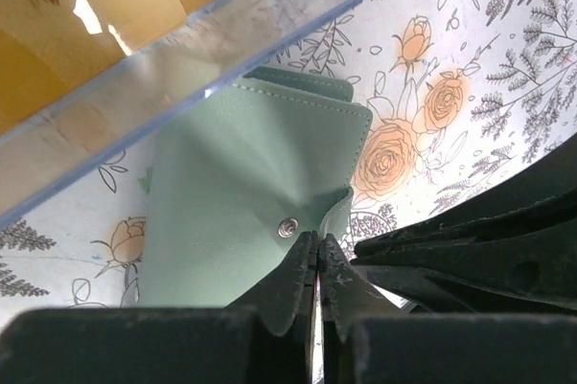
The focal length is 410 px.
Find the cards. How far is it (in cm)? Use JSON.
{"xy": [1, 71], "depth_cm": 10.9}
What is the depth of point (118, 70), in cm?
12.3
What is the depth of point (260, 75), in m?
0.146
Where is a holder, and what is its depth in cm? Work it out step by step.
Pixel: (241, 176)
Edges: (152, 179), (348, 207)
Size in the image = sqrt((348 - 152)^2 + (207 - 179)^2) = 198 px
Actual size: about 7.7 cm
Depth = focal length * actual size / size in the image = 410 * 7.7 / 198 = 15.9 cm
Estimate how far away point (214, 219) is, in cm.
15.2
